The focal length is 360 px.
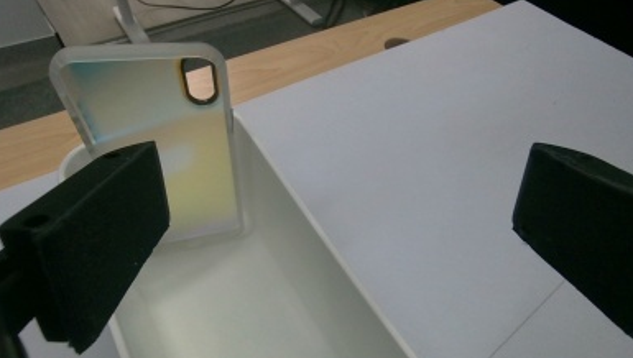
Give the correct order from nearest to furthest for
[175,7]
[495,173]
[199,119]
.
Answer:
[199,119] < [495,173] < [175,7]

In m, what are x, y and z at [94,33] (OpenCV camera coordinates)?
(-0.937, -0.614, 1.508)

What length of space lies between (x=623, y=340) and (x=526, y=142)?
7.57 inches

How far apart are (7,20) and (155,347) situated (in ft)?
5.907

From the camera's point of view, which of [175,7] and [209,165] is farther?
[175,7]

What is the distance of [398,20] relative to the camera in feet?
1.760

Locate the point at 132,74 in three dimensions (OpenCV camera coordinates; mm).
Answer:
(-84, -48, 164)

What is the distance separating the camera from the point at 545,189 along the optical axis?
7.9 centimetres

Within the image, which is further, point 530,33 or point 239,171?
point 530,33

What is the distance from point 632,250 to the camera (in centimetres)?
6.2

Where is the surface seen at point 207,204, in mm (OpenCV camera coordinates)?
(-73, 17, 239)

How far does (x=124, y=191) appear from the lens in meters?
0.073

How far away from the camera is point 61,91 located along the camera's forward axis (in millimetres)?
158

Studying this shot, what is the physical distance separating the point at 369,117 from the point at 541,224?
0.961 ft

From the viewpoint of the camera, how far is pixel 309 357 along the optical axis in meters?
0.219

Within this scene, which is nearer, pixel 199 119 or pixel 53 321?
pixel 53 321

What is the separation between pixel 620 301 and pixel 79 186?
0.103m

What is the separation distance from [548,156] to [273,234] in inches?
7.01

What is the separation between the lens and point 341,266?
160mm

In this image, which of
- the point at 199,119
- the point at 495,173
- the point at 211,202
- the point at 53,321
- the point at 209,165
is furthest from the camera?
the point at 495,173

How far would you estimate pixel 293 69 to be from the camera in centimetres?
43.9

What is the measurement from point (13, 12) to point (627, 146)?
1984 mm

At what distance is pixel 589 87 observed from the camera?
0.434 metres
